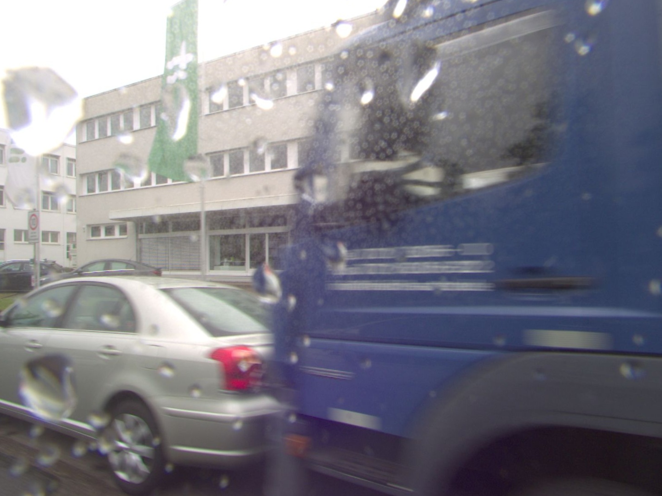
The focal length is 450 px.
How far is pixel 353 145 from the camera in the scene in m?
1.93

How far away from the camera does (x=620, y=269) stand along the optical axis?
1.39 meters

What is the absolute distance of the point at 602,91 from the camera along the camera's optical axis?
1.51 m

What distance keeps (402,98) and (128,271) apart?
17.7 metres

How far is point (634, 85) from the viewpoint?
4.81 ft

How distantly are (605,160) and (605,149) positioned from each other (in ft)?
0.16

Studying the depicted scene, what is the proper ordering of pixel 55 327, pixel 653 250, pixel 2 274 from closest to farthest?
1. pixel 653 250
2. pixel 55 327
3. pixel 2 274

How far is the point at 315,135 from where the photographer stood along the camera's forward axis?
6.88ft

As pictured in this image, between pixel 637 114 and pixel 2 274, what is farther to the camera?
pixel 2 274

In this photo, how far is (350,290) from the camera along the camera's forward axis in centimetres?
189

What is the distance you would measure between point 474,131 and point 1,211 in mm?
47004

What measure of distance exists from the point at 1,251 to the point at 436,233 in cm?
4796

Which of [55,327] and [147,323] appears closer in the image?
[147,323]

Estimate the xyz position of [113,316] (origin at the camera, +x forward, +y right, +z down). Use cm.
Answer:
(354, -176, 53)

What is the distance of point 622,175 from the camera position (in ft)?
4.68

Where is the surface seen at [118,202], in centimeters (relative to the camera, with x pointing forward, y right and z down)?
(2957, -1430, -289)

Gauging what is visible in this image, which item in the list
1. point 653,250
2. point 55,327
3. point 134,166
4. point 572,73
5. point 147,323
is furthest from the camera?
point 134,166

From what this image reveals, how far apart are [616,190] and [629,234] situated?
0.13 metres

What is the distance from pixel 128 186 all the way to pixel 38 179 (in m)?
17.5

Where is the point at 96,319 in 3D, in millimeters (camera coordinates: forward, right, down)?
(3834, -2057, 607)

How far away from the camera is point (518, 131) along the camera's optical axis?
3463 millimetres

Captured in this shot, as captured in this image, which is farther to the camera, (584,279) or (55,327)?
(55,327)

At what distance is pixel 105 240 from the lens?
98.9ft
